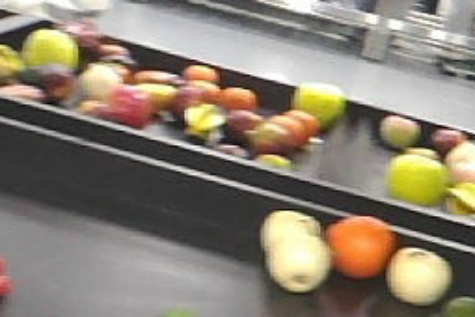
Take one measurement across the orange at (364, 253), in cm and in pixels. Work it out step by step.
Physical size ≈ 9.1 cm
Edge pixels: (353, 215), (371, 276)
Size in pixels = √((371 - 353)² + (276 - 215)²) = 64 px
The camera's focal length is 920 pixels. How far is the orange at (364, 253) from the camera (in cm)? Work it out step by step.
Depth = focal length · physical size / size in pixels = 920 · 9.1 / 64 = 130.8 cm
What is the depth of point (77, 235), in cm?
126.9
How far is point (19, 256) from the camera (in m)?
1.166
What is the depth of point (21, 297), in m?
1.067
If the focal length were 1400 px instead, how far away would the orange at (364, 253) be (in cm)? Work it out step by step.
Depth = focal length · physical size / size in pixels = 1400 · 9.1 / 64 = 199.1 cm
